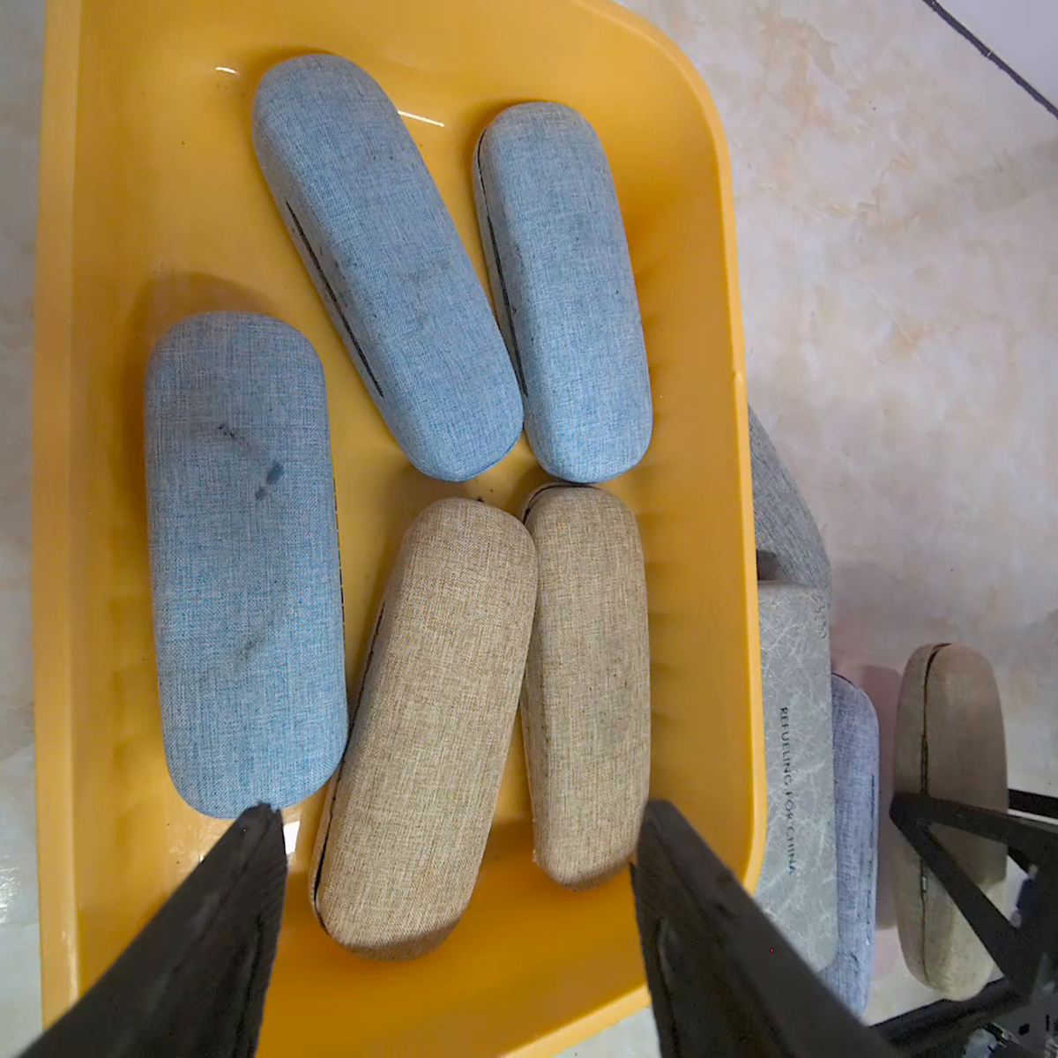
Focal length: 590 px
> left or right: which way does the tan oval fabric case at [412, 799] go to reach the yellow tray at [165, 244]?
left
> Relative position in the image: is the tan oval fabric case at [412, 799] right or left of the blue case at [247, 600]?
right
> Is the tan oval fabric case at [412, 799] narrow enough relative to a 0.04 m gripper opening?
no
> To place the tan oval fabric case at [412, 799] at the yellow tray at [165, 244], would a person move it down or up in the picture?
up
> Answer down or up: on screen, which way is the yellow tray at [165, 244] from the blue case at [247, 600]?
up
